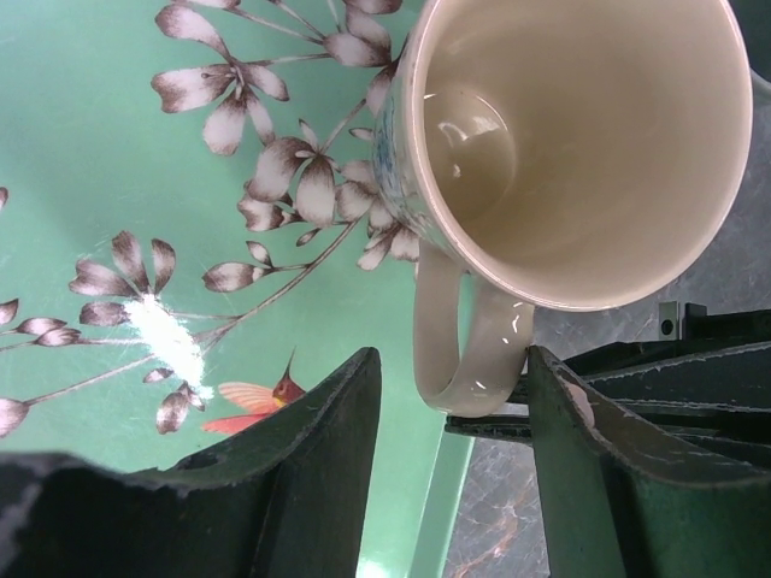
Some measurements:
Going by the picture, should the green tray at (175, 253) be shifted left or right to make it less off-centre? right
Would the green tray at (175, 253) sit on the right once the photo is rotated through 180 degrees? yes
